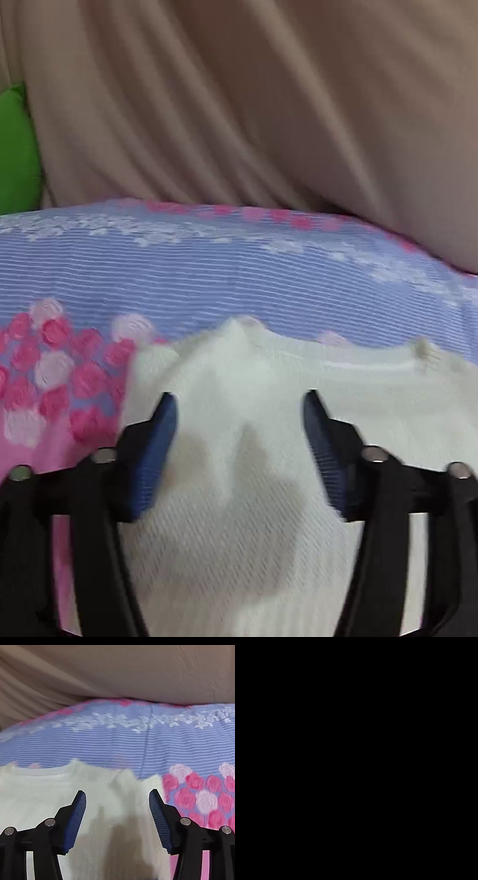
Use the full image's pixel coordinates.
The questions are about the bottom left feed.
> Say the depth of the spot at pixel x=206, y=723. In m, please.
0.283
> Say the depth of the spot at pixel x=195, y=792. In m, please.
0.194
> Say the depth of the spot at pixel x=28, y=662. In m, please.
0.293
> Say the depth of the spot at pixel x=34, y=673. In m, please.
0.336
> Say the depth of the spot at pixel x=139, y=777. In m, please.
0.238
